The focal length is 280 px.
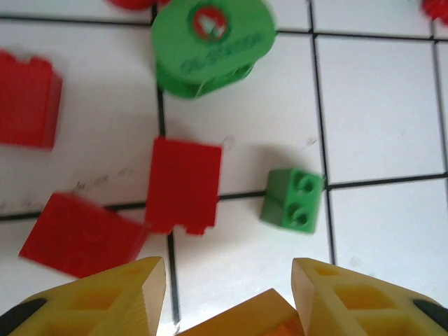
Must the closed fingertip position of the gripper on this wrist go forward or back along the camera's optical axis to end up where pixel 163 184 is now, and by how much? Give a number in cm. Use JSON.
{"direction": "forward", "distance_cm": 2.9}

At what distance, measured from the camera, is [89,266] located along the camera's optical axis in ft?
0.408

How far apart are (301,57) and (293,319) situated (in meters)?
0.150

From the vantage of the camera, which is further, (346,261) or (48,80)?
(346,261)

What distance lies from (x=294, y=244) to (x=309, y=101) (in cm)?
9.0

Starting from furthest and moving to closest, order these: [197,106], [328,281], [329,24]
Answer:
[329,24] → [197,106] → [328,281]

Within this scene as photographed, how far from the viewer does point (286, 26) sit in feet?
0.572

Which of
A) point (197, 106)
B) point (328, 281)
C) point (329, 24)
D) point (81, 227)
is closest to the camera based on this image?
point (328, 281)

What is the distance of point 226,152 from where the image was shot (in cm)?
16.2

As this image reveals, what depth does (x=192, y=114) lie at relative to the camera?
0.519 feet

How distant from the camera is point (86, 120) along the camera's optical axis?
145mm

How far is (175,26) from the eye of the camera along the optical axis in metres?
0.126

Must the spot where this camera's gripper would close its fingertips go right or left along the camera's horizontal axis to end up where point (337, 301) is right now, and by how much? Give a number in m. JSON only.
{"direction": "right", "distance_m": 0.025}

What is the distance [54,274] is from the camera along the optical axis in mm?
138

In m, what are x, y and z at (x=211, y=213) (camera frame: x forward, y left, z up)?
(0.126, 0.005, -0.020)

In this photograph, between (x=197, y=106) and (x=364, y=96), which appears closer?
(x=197, y=106)

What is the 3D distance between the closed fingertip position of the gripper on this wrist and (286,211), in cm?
5.6

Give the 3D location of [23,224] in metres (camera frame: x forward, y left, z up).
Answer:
(0.136, 0.099, -0.027)

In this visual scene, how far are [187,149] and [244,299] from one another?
9.6cm

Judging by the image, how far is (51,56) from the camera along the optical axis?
0.466 feet

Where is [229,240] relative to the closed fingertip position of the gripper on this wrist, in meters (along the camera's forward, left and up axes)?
(0.066, -0.003, -0.007)

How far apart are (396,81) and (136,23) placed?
0.175 metres

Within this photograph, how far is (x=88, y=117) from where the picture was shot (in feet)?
0.477

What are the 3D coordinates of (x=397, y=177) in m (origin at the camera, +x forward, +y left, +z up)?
(0.189, -0.121, -0.005)

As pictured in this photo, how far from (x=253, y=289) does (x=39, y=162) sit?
0.135m

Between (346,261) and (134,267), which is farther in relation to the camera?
(346,261)

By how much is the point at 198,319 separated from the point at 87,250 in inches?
2.86
